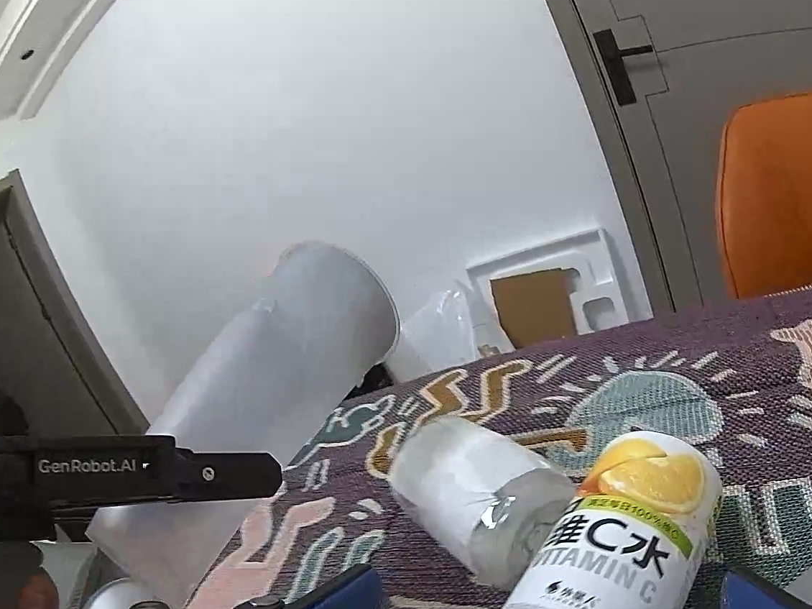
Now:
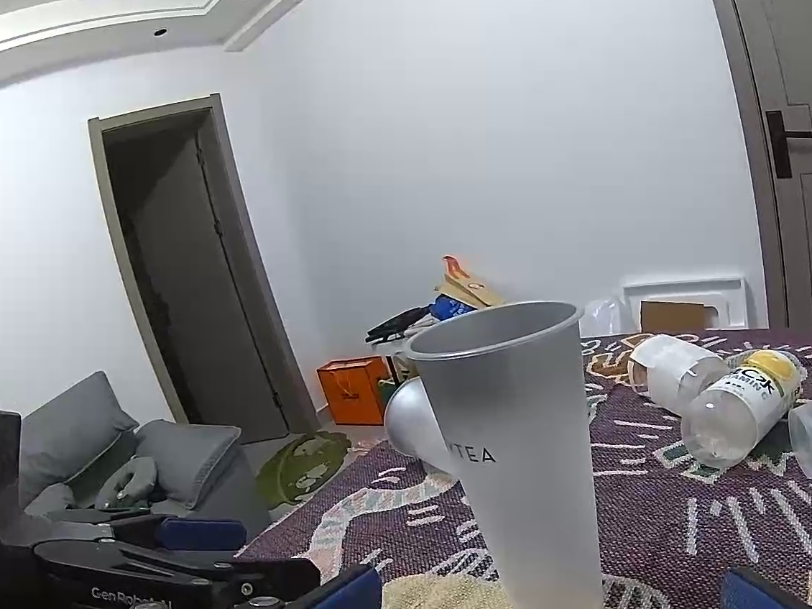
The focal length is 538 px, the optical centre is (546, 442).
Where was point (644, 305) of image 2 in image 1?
[493, 284]
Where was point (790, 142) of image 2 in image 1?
[627, 61]
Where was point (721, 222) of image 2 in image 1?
[562, 170]
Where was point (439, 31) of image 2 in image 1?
[217, 37]
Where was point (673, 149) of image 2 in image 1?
[491, 100]
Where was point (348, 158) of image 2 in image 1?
[151, 202]
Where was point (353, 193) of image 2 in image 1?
[164, 238]
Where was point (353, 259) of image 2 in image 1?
[181, 309]
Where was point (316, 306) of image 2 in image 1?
[159, 369]
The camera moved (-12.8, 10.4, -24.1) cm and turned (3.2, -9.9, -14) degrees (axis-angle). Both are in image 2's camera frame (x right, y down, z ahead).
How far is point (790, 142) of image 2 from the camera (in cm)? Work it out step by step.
Match in image 1: (627, 61)
Lens distortion: too large to triangulate
Depth by eye ≈ 141.4 cm
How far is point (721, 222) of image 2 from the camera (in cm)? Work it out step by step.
Match in image 1: (562, 170)
Lens distortion: too large to triangulate
Depth by eye ≈ 168.3 cm
